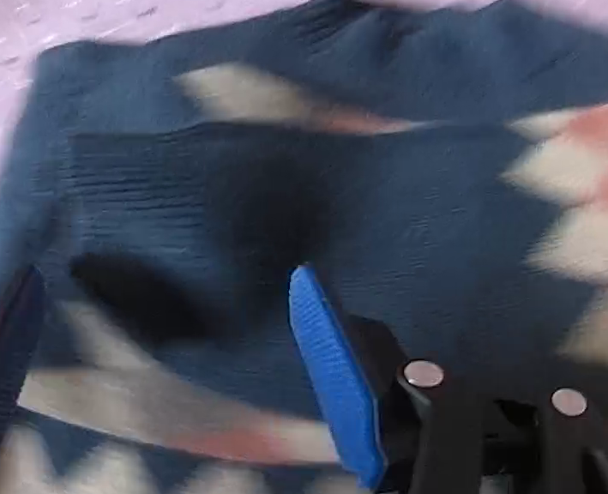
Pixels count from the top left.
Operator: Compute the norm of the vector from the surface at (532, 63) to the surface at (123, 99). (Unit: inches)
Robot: approximately 9.1 in
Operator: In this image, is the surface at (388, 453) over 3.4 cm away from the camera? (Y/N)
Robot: Y
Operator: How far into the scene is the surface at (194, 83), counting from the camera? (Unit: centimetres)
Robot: approximately 24.9 cm
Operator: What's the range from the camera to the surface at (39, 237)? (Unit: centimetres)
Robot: approximately 20.6 cm
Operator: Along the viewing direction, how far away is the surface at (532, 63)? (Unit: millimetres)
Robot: approximately 278 mm
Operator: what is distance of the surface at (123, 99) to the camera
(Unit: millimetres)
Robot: approximately 240 mm
